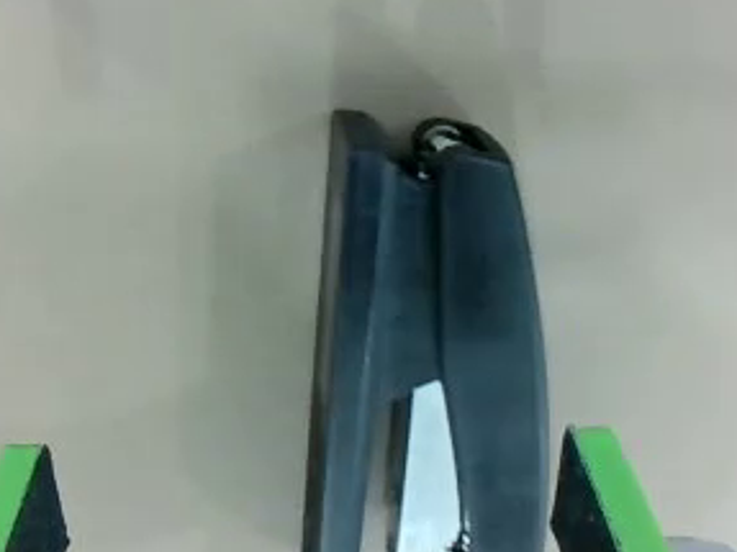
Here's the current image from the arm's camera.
Give me the direct distance from the black stapler at (427, 378) to the point at (219, 373).
Answer:
around 52 mm
Give me the direct distance from the point at (276, 211) to the point at (147, 335).
Answer:
around 42 mm
Give me the direct distance from the point at (576, 399) to the point at (561, 103).
Answer:
around 73 mm
